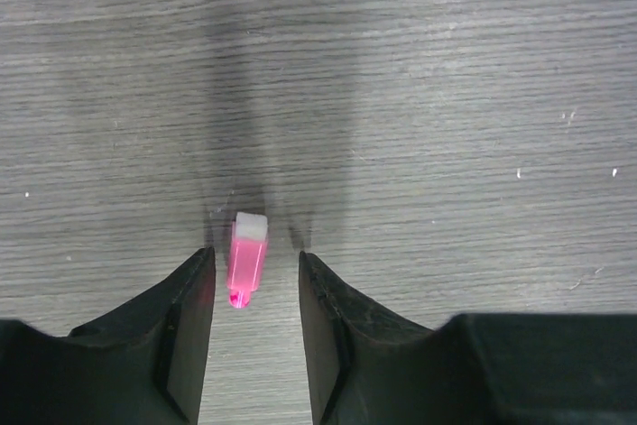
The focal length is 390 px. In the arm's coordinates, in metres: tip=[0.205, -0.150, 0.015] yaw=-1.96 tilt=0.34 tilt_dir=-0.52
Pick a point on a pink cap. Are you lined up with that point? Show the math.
Pink cap: pixel (249, 226)
Spot straight below the gripper: (255, 257)
Offset right in the image ≈ -0.003 m
Offset up in the image ≈ 0.017 m
Image right, in the arm's axes = (cos(yaw), sin(yaw)) = (cos(-1.96), sin(-1.96)) = (-0.379, -0.925)
Image up, in the arm's axes = (-sin(yaw), cos(yaw)) = (0.925, -0.379)
Move = offset right × image right + offset up × image up = -0.003 × (-0.379, -0.925) + 0.017 × (0.925, -0.379) = (0.017, -0.004) m
Target = tip + move = (0.205, -0.150) + (0.017, -0.004) = (0.222, -0.154) m
Distance to move = √(0.017² + (-0.004)²) = 0.017 m
Lined up (within 0.02 m)? 0.017 < 0.02, so yes
